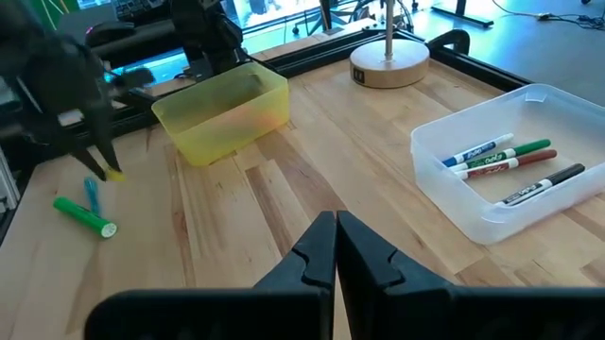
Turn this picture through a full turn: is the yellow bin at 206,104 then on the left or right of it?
left
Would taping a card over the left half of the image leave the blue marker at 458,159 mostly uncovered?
yes
